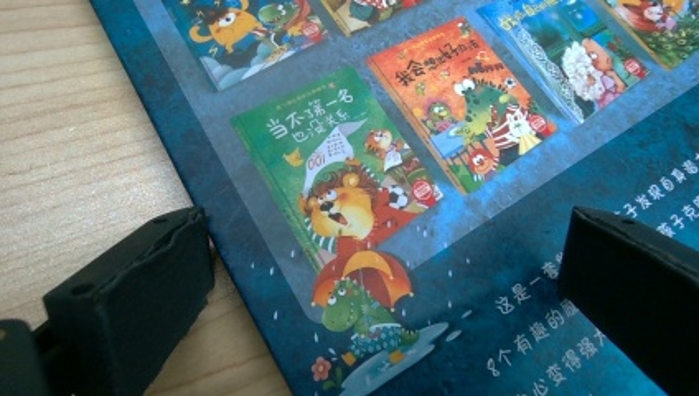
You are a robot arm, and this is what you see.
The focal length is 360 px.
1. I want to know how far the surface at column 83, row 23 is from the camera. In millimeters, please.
113 millimeters.
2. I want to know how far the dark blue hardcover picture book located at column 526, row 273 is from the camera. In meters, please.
0.091 meters.
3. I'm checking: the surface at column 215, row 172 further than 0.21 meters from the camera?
No.
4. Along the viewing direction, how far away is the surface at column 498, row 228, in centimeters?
9.9 centimeters.
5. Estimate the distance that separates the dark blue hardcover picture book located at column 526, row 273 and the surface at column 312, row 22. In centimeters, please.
9.8 centimeters.
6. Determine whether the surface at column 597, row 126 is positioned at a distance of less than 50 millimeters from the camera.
No.
